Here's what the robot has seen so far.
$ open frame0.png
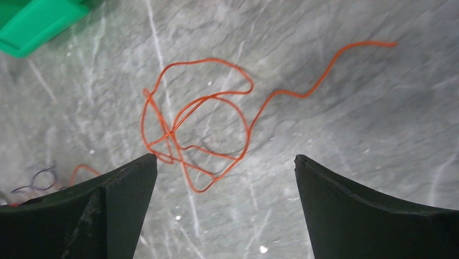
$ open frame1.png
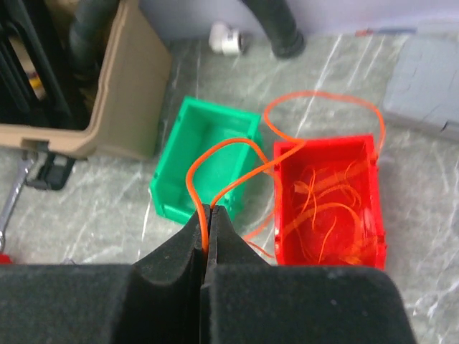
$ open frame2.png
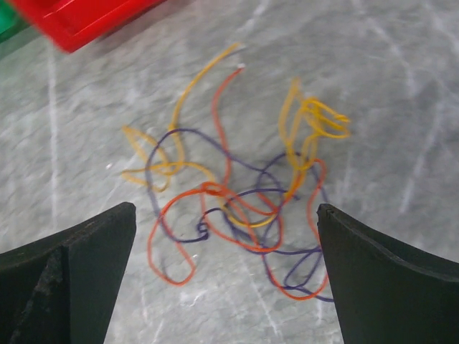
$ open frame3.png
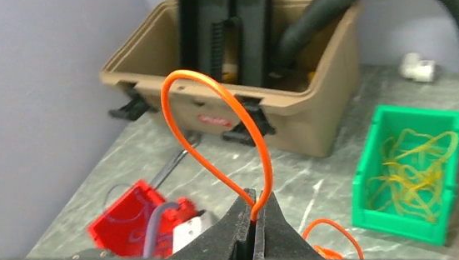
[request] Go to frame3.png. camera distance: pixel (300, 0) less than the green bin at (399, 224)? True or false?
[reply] false
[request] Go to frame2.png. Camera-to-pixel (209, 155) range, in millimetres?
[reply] Roughly 238mm.
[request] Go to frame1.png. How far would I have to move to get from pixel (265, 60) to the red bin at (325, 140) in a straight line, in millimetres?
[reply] Straight line: 208mm.
